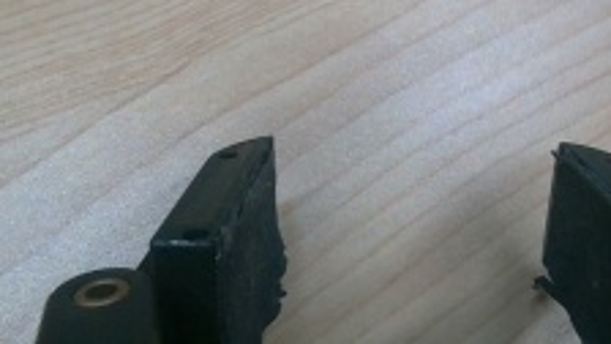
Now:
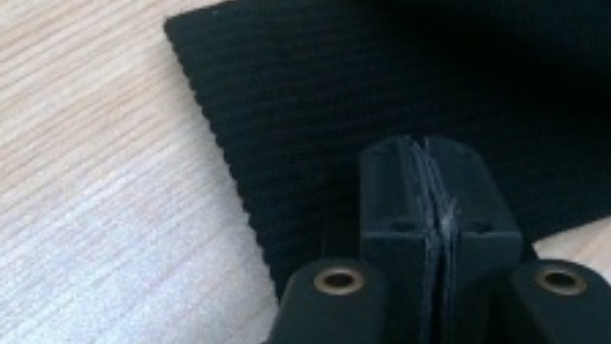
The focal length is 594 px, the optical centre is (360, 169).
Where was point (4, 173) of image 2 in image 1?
out of view
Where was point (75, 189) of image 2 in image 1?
out of view
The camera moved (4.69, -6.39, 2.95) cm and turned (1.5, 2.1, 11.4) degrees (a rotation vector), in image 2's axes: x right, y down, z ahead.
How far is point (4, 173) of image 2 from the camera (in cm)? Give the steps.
In image 1: out of view, so can't triangulate
Depth: about 11.6 cm
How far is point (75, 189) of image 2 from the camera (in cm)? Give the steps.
In image 1: out of view, so can't triangulate
Depth: about 11.5 cm
